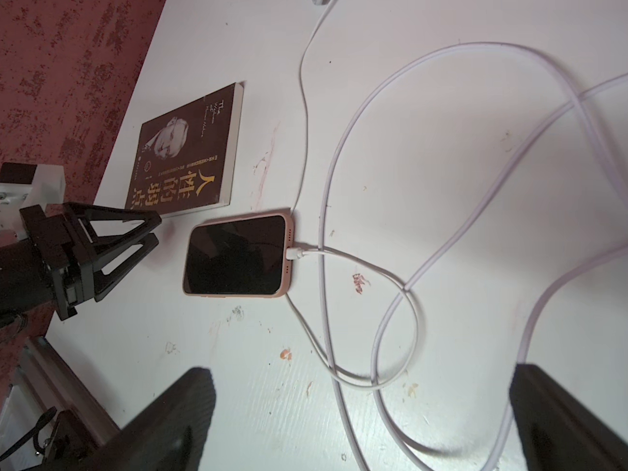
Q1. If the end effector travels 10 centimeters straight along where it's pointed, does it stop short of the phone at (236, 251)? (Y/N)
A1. Y

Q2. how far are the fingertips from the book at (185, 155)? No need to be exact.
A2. 41 centimeters

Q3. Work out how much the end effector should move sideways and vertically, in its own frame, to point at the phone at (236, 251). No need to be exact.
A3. left: 13 centimeters; down: 10 centimeters

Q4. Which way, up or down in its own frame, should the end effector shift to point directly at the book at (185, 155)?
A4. down

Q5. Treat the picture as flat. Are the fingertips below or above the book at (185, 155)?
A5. below

